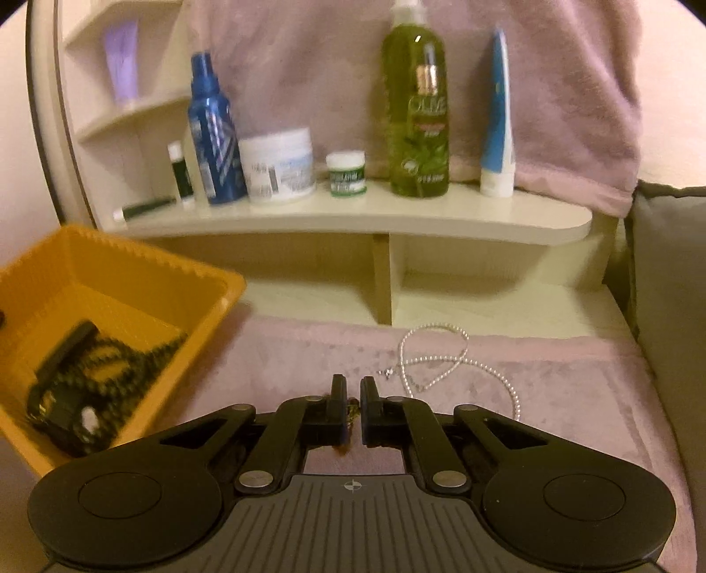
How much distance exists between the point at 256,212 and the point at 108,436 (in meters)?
0.211

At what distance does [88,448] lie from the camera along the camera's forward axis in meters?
0.167

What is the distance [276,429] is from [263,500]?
26 millimetres

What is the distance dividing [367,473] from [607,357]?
20.7 centimetres

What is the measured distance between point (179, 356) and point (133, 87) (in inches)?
11.52

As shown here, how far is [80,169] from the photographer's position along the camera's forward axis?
0.266m

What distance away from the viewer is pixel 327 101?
25.1 cm

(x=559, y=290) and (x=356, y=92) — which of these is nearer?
(x=356, y=92)

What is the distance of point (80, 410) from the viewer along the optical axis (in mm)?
171

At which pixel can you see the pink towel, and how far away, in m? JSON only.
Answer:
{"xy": [574, 397], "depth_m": 0.188}

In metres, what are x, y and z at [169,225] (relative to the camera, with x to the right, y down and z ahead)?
(-0.176, -0.077, 0.284)

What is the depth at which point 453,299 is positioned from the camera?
0.300 m

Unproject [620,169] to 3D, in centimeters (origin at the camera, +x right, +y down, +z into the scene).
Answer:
(23.4, -11.8, 20.1)

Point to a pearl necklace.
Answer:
(434, 326)

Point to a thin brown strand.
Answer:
(354, 413)

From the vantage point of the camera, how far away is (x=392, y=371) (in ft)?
0.763

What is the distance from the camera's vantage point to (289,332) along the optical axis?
278mm

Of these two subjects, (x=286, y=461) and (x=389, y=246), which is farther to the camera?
(x=389, y=246)

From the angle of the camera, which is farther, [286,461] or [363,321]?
[363,321]

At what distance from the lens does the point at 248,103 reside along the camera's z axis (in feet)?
0.858
